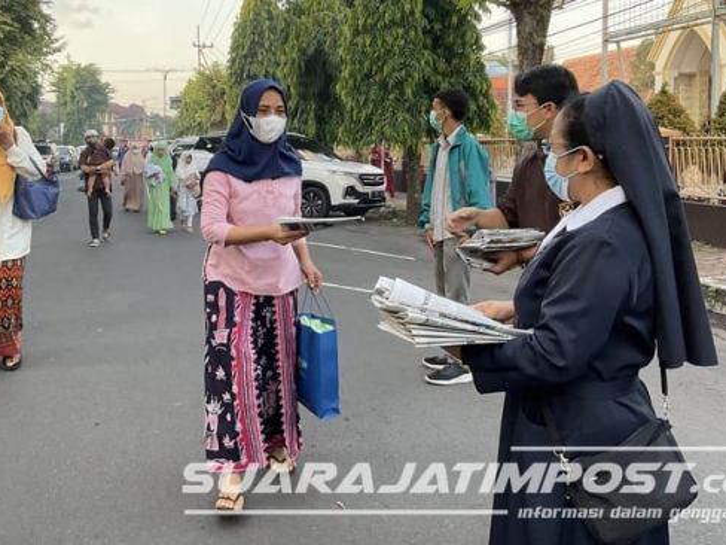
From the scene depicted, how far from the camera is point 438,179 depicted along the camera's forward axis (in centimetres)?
563

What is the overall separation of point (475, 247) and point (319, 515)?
1457 mm

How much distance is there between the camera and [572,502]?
2015mm

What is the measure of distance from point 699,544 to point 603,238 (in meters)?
1.99

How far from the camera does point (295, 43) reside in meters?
17.6

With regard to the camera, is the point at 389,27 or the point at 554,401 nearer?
the point at 554,401

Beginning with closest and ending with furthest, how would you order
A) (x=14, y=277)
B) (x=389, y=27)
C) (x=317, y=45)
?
(x=14, y=277) < (x=389, y=27) < (x=317, y=45)

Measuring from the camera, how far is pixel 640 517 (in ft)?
6.39

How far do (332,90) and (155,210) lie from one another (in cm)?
557

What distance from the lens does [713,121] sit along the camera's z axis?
13.5 metres

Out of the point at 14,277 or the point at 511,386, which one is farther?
the point at 14,277

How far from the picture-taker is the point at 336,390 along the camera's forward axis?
12.0 feet

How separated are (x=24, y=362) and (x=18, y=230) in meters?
0.98

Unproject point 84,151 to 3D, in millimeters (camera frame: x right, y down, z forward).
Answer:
(-4510, -1961, 13836)

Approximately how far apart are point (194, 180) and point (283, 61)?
5298 millimetres

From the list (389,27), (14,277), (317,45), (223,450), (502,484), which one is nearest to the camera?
(502,484)

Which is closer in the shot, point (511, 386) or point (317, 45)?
point (511, 386)

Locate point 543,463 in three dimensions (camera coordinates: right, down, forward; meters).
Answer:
(0.42, 0.45, 2.05)

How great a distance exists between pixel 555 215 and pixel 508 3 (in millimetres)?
8799

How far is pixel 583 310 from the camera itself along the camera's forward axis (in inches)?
73.5

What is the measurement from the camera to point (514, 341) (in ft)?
6.44

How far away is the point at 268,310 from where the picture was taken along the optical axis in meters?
3.64

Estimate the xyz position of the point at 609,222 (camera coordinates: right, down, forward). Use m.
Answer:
(0.53, -0.11, 1.90)
